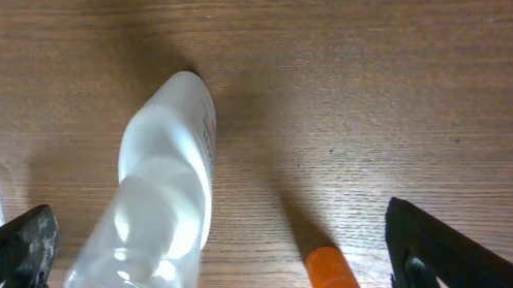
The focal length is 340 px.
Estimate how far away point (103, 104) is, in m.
0.211
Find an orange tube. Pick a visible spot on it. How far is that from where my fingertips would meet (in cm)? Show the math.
Where the fingertips would meet: pixel (206, 224), depth ≈ 9.5 cm
Orange tube: pixel (330, 273), depth ≈ 20.8 cm
Ahead = object depth - fingertip depth = 20.8 - 9.5 = 11.3 cm
Right of the fingertips ≈ 7.7 cm
Down from the fingertips ≈ 7.3 cm
Straight-line distance = √(ahead² + right² + down²) = √(11.3² + 7.7² + 7.3²) = 15.5 cm
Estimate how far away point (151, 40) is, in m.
0.200
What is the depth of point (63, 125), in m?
0.215
